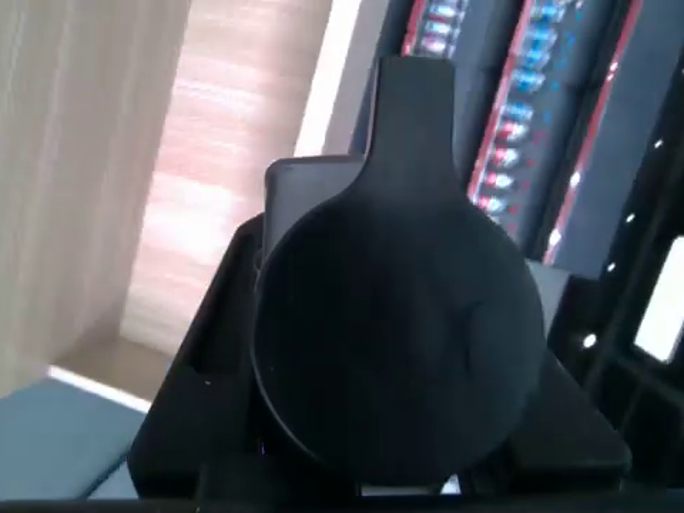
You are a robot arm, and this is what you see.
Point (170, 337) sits 0.630 meters from the camera.
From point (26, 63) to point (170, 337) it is 0.386 meters.
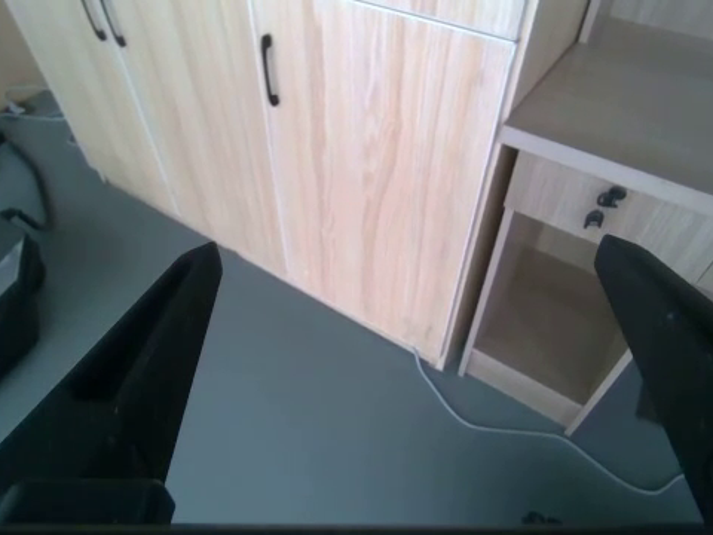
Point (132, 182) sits 1.362 meters from the camera.
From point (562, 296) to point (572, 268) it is 0.091 meters.
